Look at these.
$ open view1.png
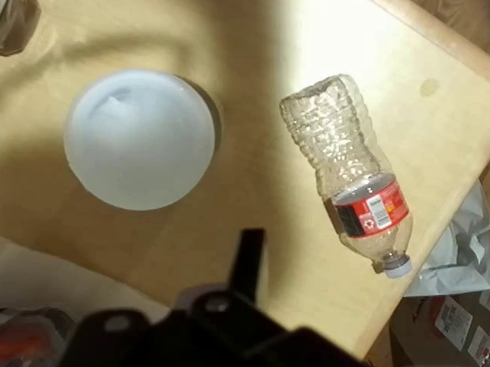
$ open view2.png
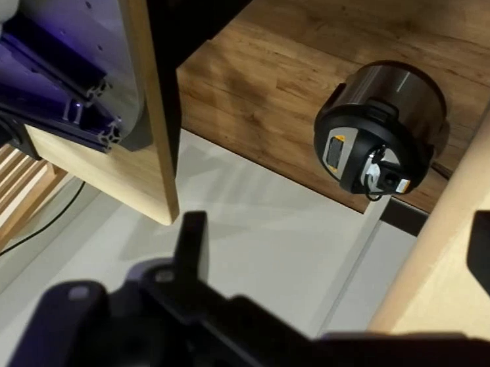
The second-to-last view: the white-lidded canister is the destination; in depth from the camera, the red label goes closer
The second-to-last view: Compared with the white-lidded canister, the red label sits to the right in the photo.
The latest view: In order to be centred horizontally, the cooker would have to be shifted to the left.
